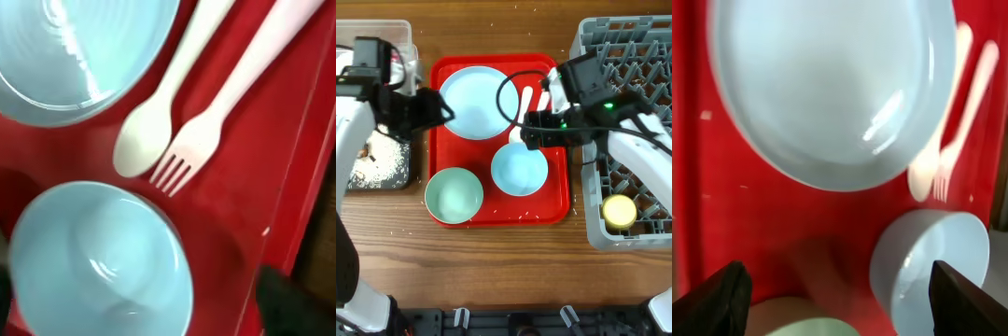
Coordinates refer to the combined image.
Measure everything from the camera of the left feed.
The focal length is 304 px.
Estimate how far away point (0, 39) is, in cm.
24.3
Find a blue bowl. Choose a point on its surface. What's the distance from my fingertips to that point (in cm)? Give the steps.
Where the fingertips would meet: at (132, 278), depth ≈ 9.5 cm
Blue bowl: at (103, 261), depth ≈ 22.4 cm
Forward = object depth - fingertip depth = 22.4 - 9.5 = 12.9 cm
Right of the fingertips ≈ -2.1 cm
Down from the fingertips ≈ 3.5 cm
Distance = √(forward² + right² + down²) = √(12.9² + (-2.1)² + 3.5²) = 13.5 cm
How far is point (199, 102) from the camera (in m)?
0.19
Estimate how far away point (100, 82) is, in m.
0.21
